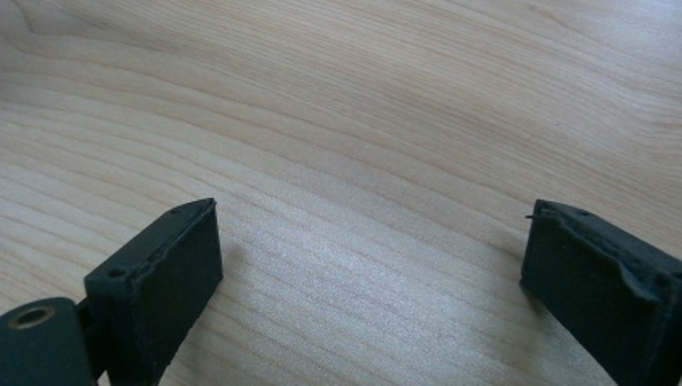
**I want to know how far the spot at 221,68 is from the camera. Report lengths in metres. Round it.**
0.14 m

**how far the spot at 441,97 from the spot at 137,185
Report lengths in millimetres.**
110 mm

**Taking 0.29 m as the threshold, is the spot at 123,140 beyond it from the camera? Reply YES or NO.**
NO

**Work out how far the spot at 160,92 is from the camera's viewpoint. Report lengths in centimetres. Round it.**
13 cm

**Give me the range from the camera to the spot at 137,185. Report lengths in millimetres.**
113 mm

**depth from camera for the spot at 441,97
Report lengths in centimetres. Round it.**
13 cm

